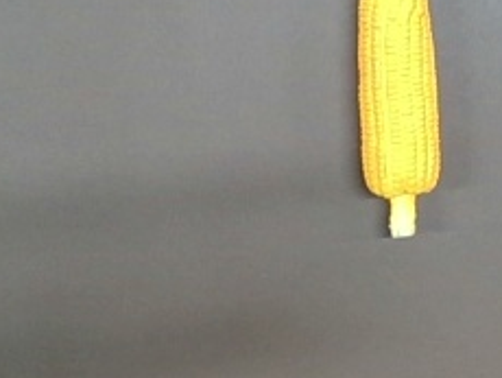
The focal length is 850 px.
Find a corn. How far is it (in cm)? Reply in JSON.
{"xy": [398, 112], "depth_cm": 51.8}
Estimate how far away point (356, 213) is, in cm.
57.4
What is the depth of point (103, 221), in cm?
57.4
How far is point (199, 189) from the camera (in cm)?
57.0
